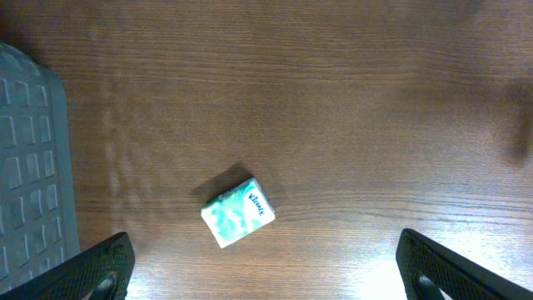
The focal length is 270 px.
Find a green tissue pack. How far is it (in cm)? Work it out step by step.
Location: (239, 212)
Opposite edges: (210, 228), (264, 197)
Apparent size = sqrt((264 - 210)^2 + (228 - 197)^2) = 62 px
True size: about 7.3 cm
Depth = focal length * true size / apparent size = 270 * 7.3 / 62 = 31.8 cm
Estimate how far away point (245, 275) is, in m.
0.353
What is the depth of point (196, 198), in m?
0.341
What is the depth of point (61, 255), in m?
0.303
